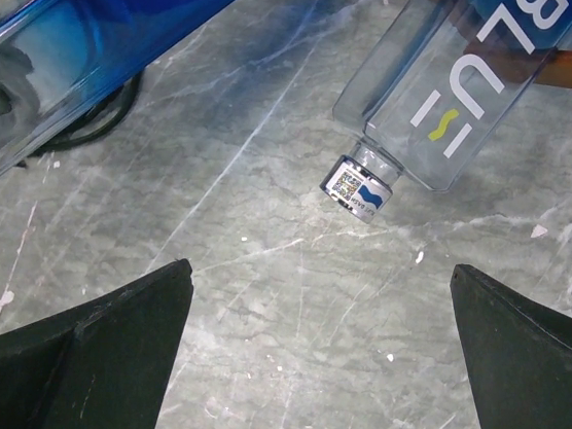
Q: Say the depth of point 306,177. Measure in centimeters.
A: Point 306,177 sits about 32.5 cm away.
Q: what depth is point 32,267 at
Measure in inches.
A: It's about 16.4 in away.
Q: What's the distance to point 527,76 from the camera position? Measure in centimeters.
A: It's 20.1 cm away.
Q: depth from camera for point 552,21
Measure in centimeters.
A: Looks like 19.5 cm.
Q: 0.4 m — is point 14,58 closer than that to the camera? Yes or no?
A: yes
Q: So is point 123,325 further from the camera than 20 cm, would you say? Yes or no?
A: no
